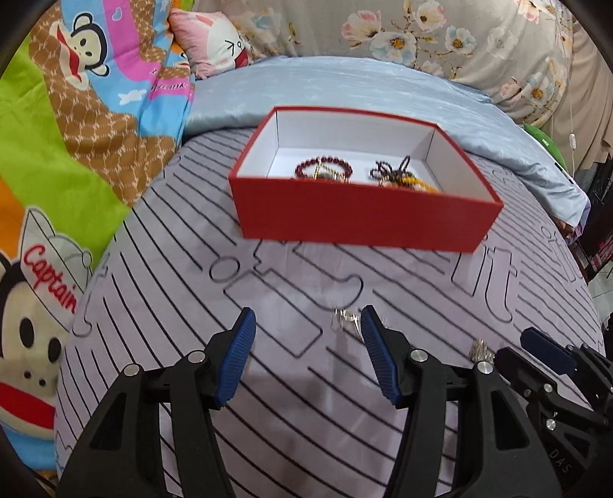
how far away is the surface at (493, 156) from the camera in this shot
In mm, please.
Its depth is about 339 millimeters.

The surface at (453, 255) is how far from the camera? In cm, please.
19.4 centimeters.

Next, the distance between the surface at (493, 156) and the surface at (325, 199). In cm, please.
About 43.5 centimeters, straight-line.

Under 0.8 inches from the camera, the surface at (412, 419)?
no

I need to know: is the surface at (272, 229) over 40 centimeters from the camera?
no

